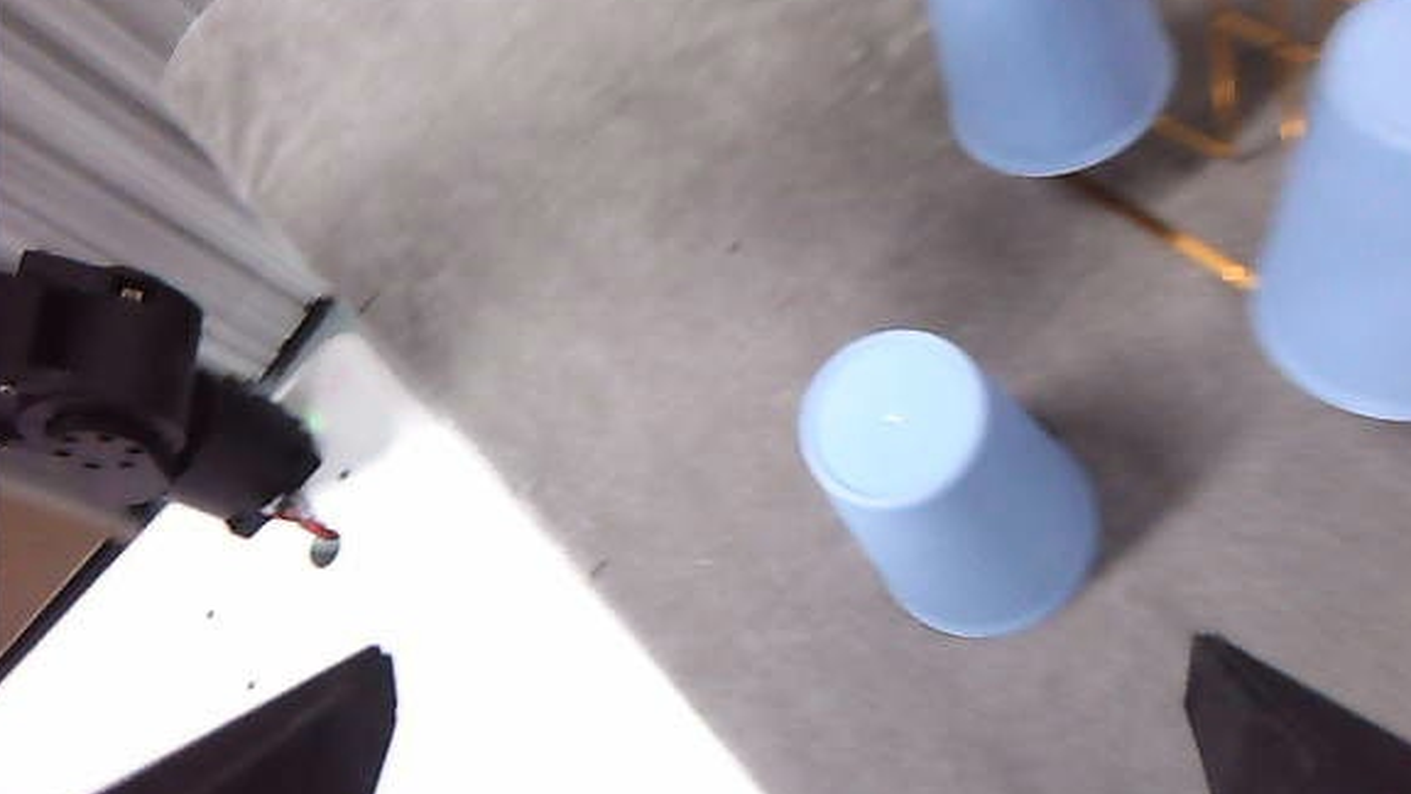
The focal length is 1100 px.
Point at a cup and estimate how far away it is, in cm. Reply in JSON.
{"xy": [971, 510], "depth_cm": 32.0}
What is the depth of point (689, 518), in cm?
45.7
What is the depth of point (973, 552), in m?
0.336
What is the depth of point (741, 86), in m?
0.541
